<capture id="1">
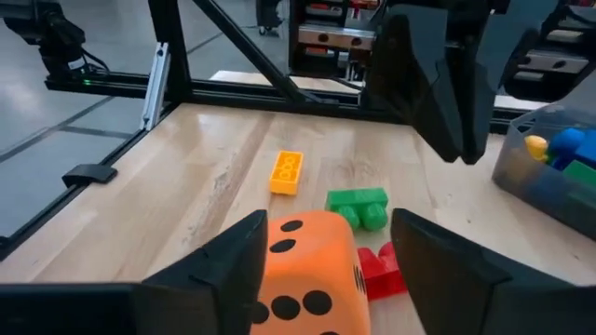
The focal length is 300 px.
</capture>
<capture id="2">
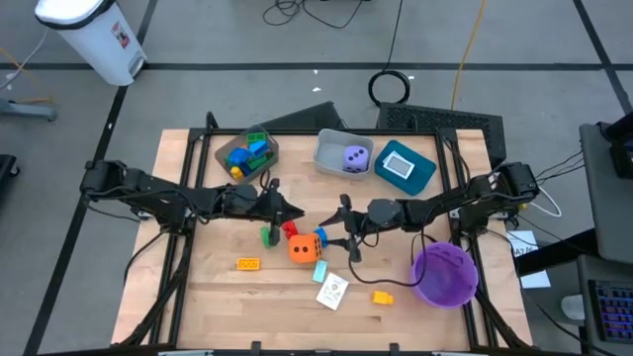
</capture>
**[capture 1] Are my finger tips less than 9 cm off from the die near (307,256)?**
Yes

